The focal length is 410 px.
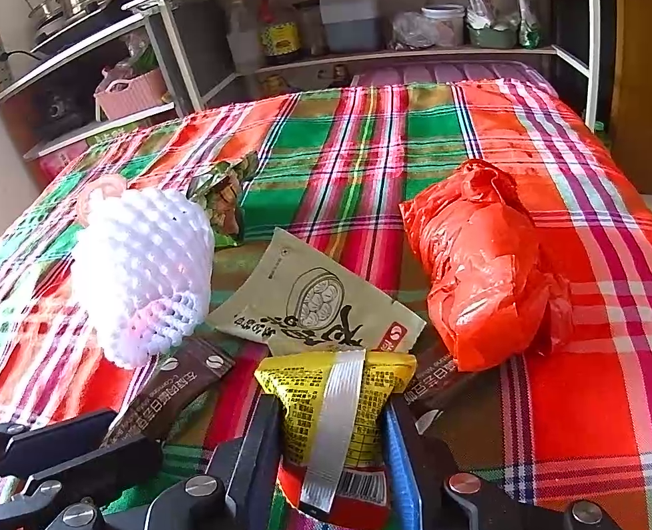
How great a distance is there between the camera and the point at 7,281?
0.278 metres

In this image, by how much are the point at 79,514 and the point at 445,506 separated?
74 mm

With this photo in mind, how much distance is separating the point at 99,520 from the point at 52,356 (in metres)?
0.173

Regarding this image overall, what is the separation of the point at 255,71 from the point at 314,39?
207 millimetres

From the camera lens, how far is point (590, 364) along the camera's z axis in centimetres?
13.0

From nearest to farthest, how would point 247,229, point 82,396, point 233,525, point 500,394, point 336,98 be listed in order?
point 233,525
point 500,394
point 82,396
point 247,229
point 336,98

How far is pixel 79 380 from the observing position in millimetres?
177

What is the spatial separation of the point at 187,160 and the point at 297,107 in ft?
0.384

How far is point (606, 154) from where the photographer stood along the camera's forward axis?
0.816 ft

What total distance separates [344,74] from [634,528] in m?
1.289

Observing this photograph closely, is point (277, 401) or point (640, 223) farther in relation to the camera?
point (640, 223)

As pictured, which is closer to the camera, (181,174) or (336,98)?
(181,174)

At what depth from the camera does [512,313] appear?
0.095m

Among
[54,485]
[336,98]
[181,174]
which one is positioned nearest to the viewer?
[54,485]

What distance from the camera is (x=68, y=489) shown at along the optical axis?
0.317 feet

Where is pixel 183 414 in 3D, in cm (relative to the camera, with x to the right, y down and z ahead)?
(-5.8, 6.0, 15.2)

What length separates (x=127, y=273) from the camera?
0.150m

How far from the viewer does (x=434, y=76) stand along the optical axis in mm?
1023

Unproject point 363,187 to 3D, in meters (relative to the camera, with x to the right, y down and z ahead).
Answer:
(0.024, -0.050, 0.259)

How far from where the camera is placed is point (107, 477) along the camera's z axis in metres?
0.109

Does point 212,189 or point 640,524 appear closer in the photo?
point 640,524

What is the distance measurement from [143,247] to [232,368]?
0.063 metres

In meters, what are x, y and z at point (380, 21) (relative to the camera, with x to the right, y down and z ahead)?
(0.156, -0.723, 1.052)
